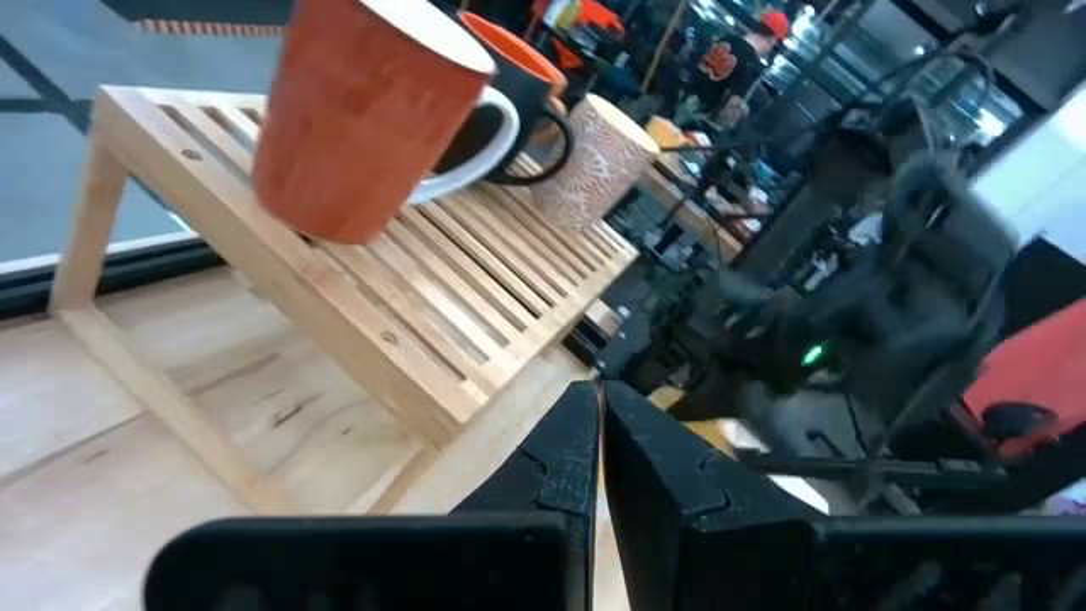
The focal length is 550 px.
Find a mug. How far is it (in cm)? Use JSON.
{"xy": [386, 70], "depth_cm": 23.8}
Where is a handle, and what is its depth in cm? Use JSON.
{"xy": [450, 180], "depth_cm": 33.4}
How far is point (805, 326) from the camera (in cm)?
41.8
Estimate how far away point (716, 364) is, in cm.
48.2
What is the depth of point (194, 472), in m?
0.342
